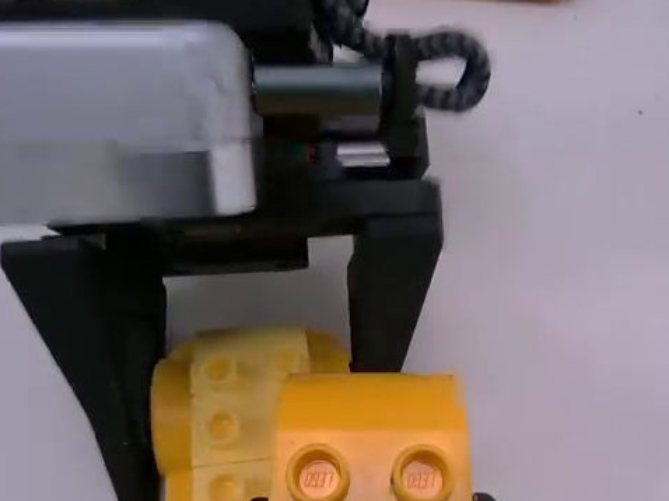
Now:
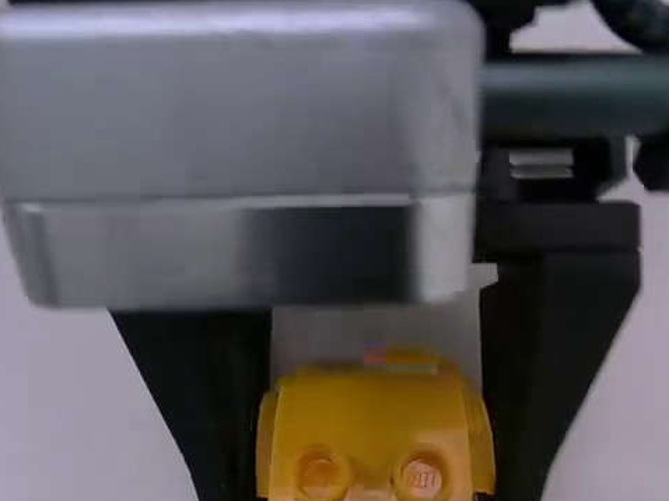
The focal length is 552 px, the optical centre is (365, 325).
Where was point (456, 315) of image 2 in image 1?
[341, 298]
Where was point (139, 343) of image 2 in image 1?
[50, 312]
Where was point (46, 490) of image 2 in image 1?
out of view
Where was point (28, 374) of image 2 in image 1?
out of view
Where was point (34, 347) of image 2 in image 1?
out of view
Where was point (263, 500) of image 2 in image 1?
on the gripper
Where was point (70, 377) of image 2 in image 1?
out of view
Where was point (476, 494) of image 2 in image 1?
on the gripper
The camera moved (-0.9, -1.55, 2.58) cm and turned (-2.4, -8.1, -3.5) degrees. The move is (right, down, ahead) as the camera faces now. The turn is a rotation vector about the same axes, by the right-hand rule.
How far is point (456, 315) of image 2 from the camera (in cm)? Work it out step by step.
In image 1: (341, 298)
Lens distortion: small
Without the rotation = (341, 298) rotated by (2.4, 8.1, 3.5) degrees = (422, 276)
Parallax in y = 276 - 315 = -39 px
Pixels from centre = 276 - 325 = -49 px
Depth = (focal length · move down - pixels from centre · move ahead) / parallax = (552 · (-1.55) - (-49) · 2.58) / (-39) = (-855.6 - (-126.42)) / (-39) = -729.18 / (-39) = 18.7 cm
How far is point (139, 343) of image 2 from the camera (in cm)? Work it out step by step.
In image 1: (50, 312)
Lens distortion: small
Without the rotation = (50, 312) rotated by (2.4, 8.1, 3.5) degrees = (148, 275)
Parallax in y = 275 - 343 = -68 px
Pixels from centre = 275 - 325 = -50 px
Depth = (focal length · move down - pixels from centre · move ahead) / parallax = (552 · (-1.55) - (-50) · 2.58) / (-68) = (-855.6 - (-129)) / (-68) = -726.6 / (-68) = 10.7 cm
